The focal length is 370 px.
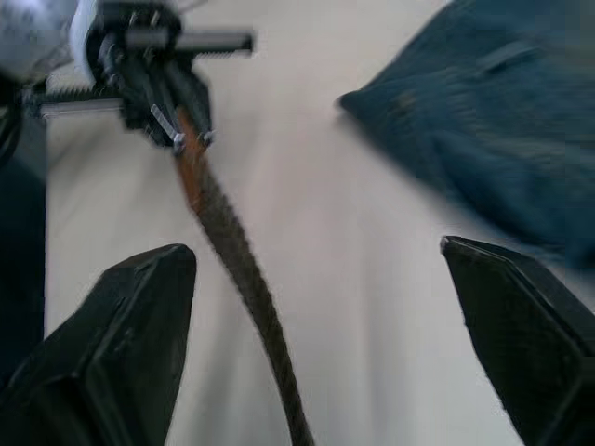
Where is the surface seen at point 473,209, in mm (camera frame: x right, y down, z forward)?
(104, -4, 213)

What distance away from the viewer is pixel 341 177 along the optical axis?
261 mm

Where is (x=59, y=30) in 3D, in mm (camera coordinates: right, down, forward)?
(-149, -116, 227)

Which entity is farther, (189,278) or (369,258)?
(369,258)

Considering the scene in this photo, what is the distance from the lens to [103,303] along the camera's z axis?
0.06 m

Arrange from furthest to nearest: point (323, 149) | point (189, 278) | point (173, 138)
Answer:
point (323, 149) → point (173, 138) → point (189, 278)

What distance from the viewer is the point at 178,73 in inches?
7.10

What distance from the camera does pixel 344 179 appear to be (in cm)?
26.0

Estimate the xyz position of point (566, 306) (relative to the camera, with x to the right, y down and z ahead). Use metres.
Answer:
(0.046, 0.016, 0.061)

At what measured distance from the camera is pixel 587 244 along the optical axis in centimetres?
18.0

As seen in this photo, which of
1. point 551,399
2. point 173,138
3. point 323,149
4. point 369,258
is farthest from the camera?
point 323,149

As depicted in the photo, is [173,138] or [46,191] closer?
[173,138]

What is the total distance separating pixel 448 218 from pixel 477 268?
14.6cm

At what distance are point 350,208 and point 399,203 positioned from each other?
3.1 centimetres

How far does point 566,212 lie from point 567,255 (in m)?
0.02

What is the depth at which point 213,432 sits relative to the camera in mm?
174

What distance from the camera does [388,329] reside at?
0.19 metres

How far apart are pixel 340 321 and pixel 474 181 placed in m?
0.12

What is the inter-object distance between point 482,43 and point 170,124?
0.895 feet

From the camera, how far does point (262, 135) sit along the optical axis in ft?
1.02

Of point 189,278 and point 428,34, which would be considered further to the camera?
point 428,34

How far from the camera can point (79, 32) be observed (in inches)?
6.96

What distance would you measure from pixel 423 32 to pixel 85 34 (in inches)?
10.95
